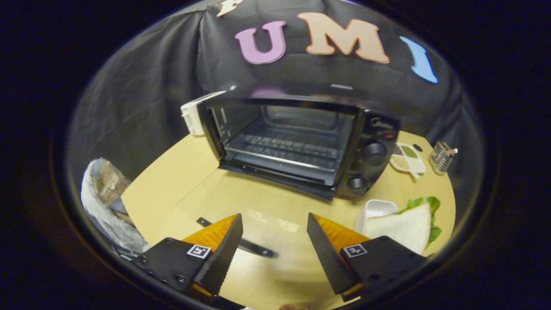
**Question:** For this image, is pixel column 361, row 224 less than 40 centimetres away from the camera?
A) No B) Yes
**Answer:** B

